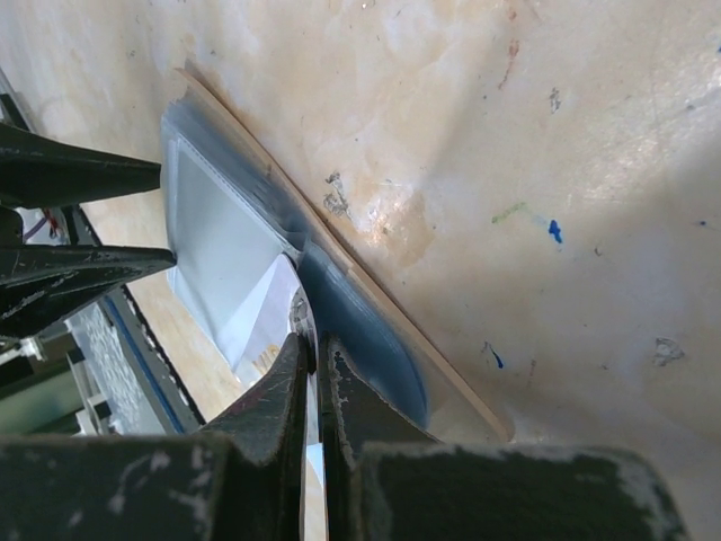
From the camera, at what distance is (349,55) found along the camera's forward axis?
11.0 centimetres

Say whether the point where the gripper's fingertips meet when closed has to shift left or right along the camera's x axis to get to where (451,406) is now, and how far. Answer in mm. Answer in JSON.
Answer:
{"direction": "right", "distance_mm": 36}

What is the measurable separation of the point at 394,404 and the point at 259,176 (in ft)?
0.256

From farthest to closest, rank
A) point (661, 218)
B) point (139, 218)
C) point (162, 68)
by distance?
point (139, 218)
point (162, 68)
point (661, 218)

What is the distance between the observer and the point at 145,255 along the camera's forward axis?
18.6 centimetres

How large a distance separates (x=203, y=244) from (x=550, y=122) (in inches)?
5.13

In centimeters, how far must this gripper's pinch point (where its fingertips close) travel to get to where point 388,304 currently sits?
3.1

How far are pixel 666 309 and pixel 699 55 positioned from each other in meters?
0.037

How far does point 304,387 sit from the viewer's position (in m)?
0.099

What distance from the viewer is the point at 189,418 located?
0.381 meters

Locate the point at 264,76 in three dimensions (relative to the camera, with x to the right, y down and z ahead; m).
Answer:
(-0.028, -0.055, 0.138)

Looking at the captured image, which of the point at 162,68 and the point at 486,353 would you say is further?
the point at 162,68

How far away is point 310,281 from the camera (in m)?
0.141

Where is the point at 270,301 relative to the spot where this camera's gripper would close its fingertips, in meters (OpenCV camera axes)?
(-0.016, -0.012, 0.008)

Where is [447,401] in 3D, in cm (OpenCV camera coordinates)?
(2.2, 3.3, 12.4)

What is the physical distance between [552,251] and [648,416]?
33 mm

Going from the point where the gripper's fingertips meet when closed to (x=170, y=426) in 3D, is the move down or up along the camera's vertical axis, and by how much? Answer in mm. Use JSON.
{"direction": "down", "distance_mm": 117}

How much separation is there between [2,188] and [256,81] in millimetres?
130

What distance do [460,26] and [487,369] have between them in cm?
7.1

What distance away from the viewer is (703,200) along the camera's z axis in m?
0.069

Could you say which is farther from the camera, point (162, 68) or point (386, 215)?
point (162, 68)

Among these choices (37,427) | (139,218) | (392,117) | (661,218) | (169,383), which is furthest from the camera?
(37,427)

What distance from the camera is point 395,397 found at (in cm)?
13.2

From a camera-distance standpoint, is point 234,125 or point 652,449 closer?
point 652,449

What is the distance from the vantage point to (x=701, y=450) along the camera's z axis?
0.082 m

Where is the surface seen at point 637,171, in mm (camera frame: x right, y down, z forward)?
(41, -15, 75)

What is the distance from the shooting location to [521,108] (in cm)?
8.4
